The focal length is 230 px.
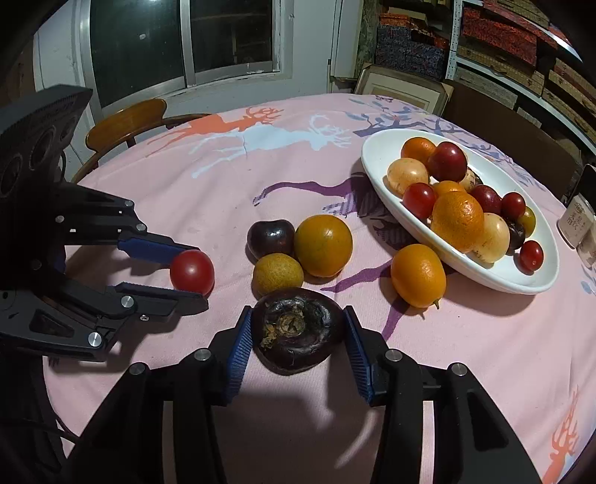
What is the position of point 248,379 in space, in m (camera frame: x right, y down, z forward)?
(-0.027, 0.066, 0.106)

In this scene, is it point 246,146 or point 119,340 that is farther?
point 246,146

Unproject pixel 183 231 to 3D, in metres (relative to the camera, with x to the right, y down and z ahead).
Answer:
(-0.095, -0.018, 0.170)

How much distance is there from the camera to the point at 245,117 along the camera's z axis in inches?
13.21

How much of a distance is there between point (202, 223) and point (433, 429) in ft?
0.716

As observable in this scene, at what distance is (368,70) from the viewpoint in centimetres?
114.8

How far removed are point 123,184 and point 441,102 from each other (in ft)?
4.715

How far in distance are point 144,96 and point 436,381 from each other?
4.649 feet

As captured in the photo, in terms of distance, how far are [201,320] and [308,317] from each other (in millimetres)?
68

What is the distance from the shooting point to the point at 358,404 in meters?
0.097

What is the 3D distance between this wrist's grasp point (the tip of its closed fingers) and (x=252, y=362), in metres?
0.038

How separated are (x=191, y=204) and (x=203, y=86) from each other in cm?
118.0

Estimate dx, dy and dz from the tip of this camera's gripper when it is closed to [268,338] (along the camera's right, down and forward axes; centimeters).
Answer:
(-1.6, 0.3, -2.8)

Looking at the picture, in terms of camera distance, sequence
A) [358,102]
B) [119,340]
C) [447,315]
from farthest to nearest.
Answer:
[358,102] > [447,315] > [119,340]

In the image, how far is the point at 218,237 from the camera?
0.554 feet

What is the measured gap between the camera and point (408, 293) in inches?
4.90

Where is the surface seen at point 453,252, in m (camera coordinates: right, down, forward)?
(0.096, -0.001, 0.120)

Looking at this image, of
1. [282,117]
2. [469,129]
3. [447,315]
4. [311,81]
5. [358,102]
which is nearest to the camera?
[447,315]

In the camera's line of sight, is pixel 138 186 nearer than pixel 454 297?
No

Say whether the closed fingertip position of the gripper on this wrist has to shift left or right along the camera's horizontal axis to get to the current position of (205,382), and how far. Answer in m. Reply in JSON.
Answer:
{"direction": "left", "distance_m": 0.034}

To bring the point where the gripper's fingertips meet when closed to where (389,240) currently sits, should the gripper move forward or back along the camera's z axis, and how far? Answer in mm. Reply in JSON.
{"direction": "forward", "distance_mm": 44}

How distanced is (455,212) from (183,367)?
0.172 meters

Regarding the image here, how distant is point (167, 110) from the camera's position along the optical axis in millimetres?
876

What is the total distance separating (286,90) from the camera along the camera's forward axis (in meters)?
1.148

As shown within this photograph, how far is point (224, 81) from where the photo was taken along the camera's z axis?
943 millimetres

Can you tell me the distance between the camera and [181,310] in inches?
4.69
